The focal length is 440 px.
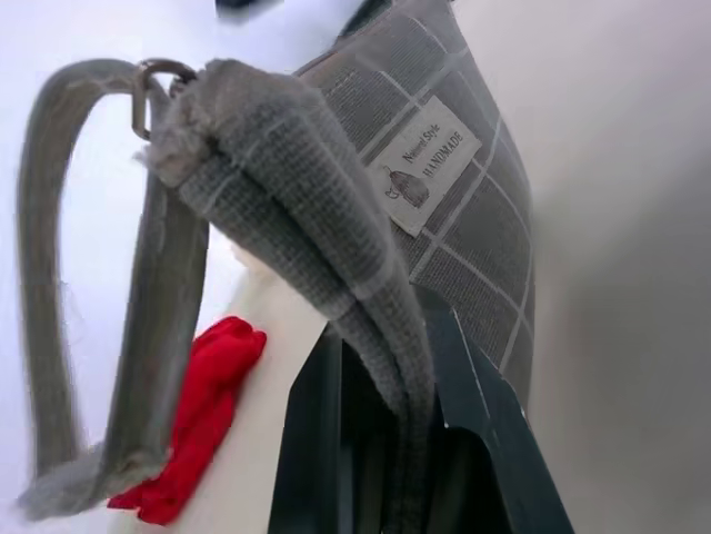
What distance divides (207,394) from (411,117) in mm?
365

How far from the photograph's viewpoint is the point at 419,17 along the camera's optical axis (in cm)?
15.2

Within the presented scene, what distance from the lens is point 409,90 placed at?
135mm

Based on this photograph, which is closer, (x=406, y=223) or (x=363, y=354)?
(x=363, y=354)

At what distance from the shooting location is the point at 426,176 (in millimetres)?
124

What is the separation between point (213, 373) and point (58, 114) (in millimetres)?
360

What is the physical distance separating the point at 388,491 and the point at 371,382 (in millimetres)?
17

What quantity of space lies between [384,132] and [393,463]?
89 mm

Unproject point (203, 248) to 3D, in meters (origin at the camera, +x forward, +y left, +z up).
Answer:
(0.085, 0.029, 0.004)

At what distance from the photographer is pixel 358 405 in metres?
0.060

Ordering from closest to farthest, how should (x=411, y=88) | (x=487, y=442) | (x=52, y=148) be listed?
(x=487, y=442), (x=52, y=148), (x=411, y=88)

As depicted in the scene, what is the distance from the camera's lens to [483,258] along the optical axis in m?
0.121

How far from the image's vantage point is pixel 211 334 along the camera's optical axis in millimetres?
445

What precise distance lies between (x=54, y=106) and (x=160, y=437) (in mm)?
75

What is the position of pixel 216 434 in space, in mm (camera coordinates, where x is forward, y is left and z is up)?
(420, 133, -159)

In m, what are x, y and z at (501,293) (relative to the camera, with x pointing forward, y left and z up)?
(0.120, -0.040, -0.007)

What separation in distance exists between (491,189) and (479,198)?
0.43 inches

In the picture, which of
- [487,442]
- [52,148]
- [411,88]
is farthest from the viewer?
[411,88]

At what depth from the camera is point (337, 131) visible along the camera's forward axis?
6.5 cm

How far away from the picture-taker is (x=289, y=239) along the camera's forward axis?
0.059 metres

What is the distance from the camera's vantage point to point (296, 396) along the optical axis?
6.6 cm

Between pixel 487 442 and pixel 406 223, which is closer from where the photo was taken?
pixel 487 442
